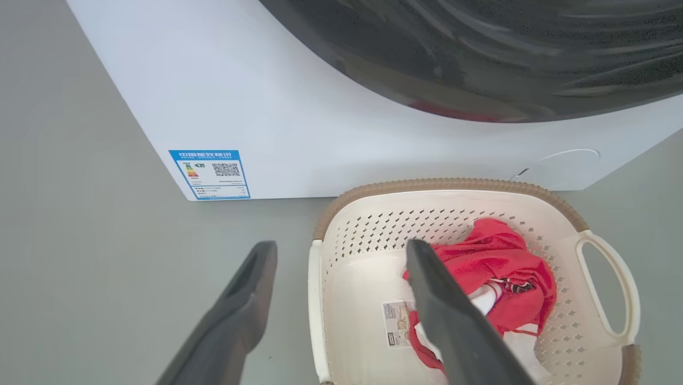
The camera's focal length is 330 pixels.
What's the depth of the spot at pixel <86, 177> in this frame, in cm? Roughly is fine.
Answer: 46
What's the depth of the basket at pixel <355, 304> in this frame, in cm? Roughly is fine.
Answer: 41
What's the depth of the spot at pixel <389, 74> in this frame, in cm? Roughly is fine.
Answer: 22
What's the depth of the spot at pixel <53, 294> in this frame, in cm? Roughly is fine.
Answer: 38
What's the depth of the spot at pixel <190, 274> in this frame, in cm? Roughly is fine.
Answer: 41
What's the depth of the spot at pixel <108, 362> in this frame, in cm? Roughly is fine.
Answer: 36
